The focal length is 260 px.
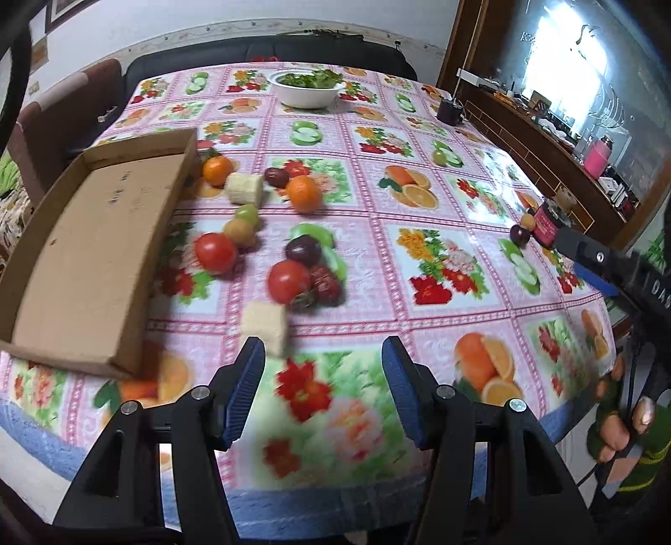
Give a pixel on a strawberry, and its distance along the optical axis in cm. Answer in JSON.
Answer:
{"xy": [325, 283], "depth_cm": 17.9}

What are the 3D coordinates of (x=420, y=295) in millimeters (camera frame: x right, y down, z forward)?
(79, 17, 201)

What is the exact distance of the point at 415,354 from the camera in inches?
6.65

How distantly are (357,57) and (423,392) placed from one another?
1.70m

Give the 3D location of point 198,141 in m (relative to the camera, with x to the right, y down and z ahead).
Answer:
(-0.183, -0.197, 0.312)

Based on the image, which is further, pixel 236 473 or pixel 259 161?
pixel 259 161

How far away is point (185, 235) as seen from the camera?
210 mm

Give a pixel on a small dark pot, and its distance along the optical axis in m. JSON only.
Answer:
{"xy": [450, 111], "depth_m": 0.464}

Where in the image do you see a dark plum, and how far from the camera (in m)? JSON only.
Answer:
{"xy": [303, 249], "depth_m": 0.190}

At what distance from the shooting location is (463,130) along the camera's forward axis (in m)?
0.48

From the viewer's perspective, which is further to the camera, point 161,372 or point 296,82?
point 296,82

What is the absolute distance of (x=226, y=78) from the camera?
0.43m

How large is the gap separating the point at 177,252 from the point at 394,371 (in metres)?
0.19

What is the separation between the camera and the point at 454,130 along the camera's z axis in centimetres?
46.5

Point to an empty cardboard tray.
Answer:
[88,234]

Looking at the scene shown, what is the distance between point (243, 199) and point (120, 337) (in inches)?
6.55

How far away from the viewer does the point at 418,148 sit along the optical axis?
371mm

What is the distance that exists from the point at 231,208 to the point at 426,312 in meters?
0.20

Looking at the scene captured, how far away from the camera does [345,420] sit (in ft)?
0.45

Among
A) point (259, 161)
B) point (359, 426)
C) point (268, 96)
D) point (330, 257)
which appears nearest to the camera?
point (359, 426)

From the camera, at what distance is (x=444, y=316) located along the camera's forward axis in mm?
191
